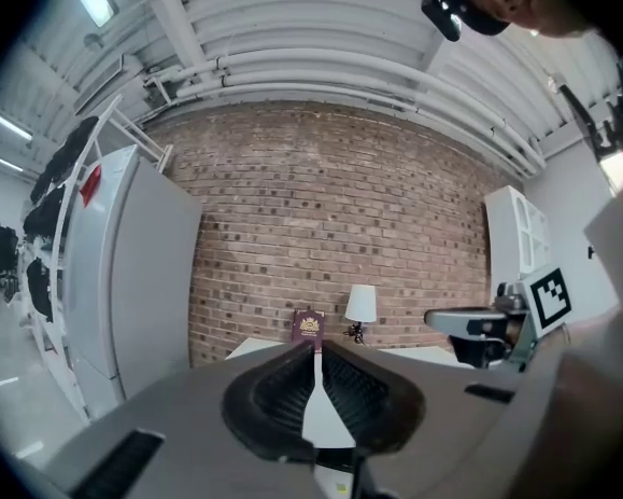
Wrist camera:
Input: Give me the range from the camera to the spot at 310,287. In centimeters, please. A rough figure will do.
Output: It's about 89cm away.
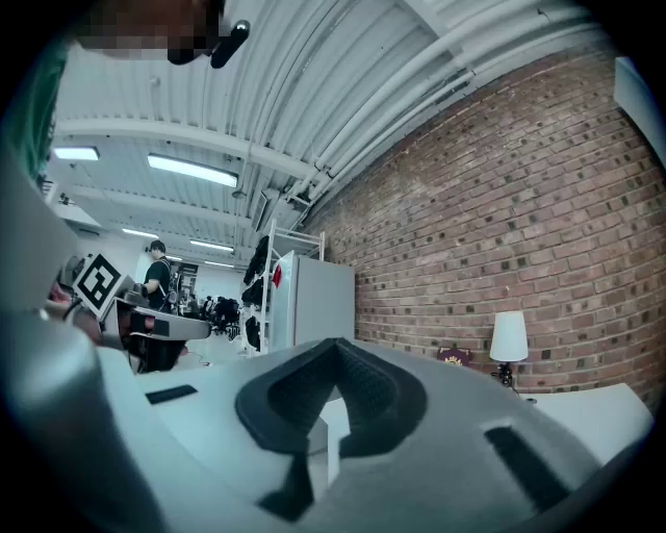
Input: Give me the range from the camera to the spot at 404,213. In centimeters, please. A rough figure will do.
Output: It's about 103cm away.
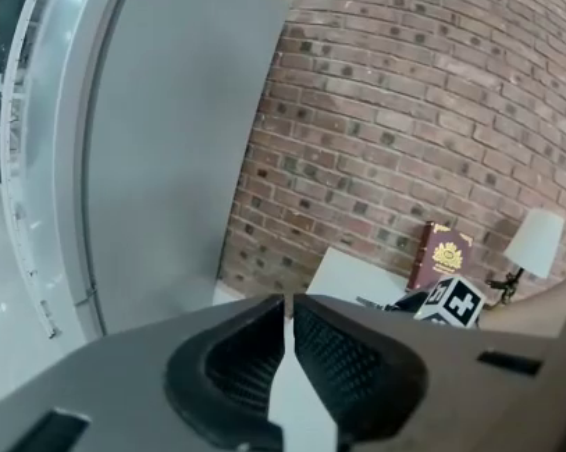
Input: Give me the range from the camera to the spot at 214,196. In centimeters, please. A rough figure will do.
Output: It's about 62cm away.
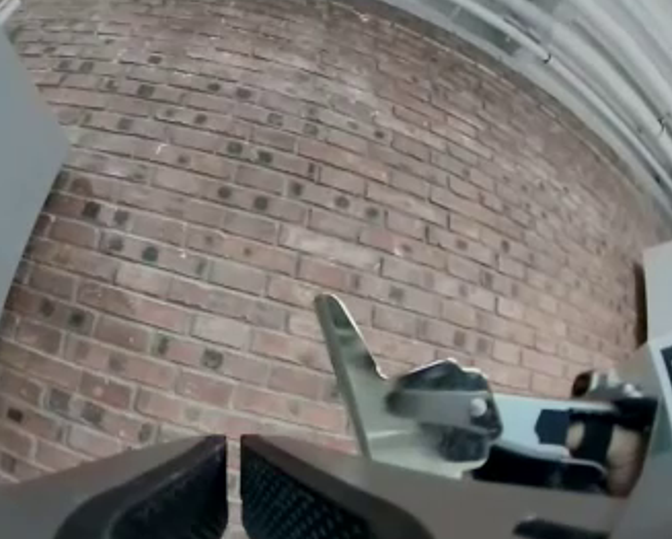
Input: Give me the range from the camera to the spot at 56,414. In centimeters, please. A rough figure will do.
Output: It's about 40cm away.
